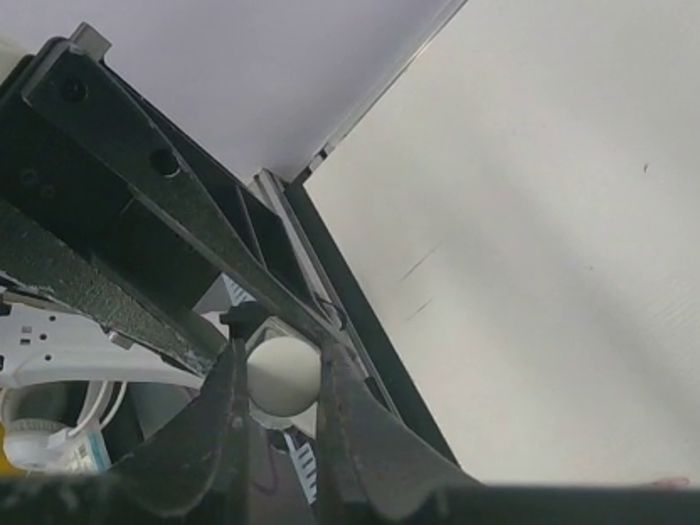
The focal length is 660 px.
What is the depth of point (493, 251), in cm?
59.8
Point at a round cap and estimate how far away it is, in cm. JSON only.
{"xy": [285, 376], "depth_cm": 13.0}
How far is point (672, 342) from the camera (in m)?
0.47
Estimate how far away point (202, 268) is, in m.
0.24
